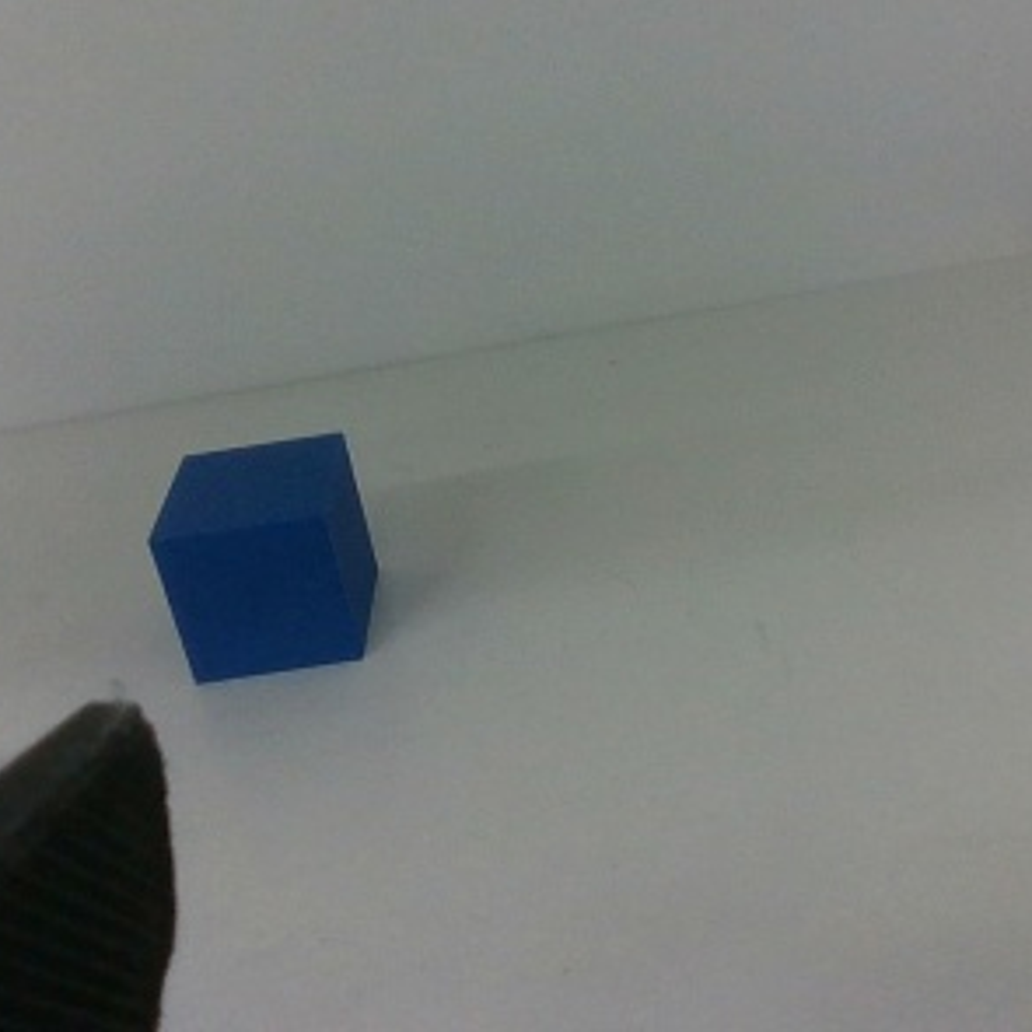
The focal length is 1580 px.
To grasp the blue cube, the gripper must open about 6 cm.
